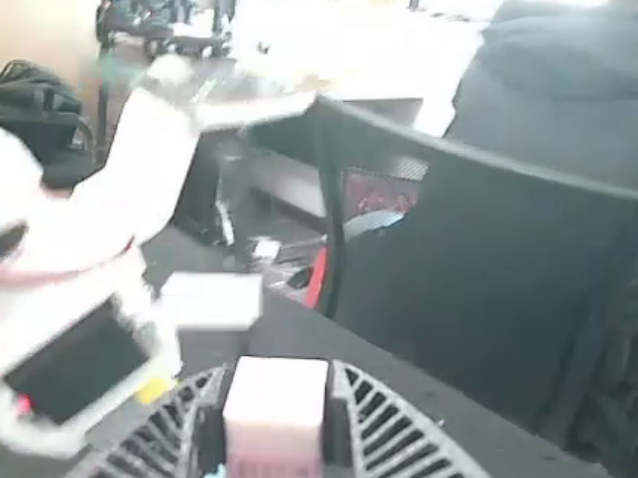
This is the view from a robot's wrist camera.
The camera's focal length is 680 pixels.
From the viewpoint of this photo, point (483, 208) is 738 mm away.
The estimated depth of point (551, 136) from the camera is 779 mm.
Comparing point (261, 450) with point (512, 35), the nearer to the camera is point (261, 450).
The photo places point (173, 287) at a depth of 603 mm.
